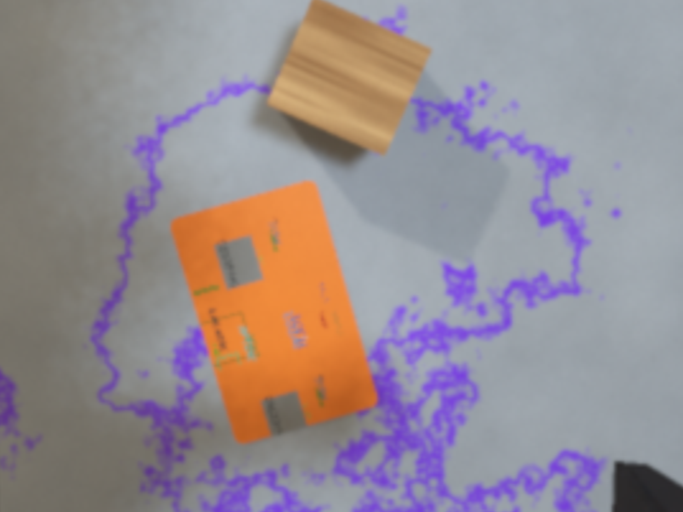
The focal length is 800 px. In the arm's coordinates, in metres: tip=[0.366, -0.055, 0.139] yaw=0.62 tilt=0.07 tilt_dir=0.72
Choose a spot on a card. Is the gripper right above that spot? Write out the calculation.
Card: pixel (273, 312)
Spot straight below the gripper: (306, 283)
Offset right in the picture ≈ -0.011 m
Offset up in the picture ≈ -0.010 m
Picture right, in the arm's axes = (cos(yaw), sin(yaw)) = (cos(0.62), sin(0.62)) = (0.814, 0.581)
Picture up, in the arm's axes = (-sin(yaw), cos(yaw)) = (-0.581, 0.814)
Move = offset right × picture right + offset up × picture up = -0.011 × (0.814, 0.581) + (-0.010) × (-0.581, 0.814) = (-0.003, -0.015) m
New position = tip + move = (0.366, -0.055) + (-0.003, -0.015) = (0.363, -0.070) m
Distance to move = √((-0.003)² + (-0.015)²) = 0.015 m
Lined up (within 0.02 m)? 0.015 < 0.02, so yes
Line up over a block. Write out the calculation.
Block: pixel (350, 75)
Spot straight below the gripper: (306, 283)
Offset right in the picture ≈ 0.014 m
Offset up in the picture ≈ 0.073 m
Picture right, in the arm's axes = (cos(yaw), sin(yaw)) = (cos(0.62), sin(0.62)) = (0.814, 0.581)
Picture up, in the arm's axes = (-sin(yaw), cos(yaw)) = (-0.581, 0.814)
Move = offset right × picture right + offset up × picture up = 0.014 × (0.814, 0.581) + 0.073 × (-0.581, 0.814) = (-0.031, 0.068) m
New position = tip + move = (0.366, -0.055) + (-0.031, 0.068) = (0.335, 0.013) m
Distance to move = √((-0.031)² + 0.068²) = 0.075 m
Lined up to begin with (within 0.02 m)? 0.075 ≥ 0.02, so no
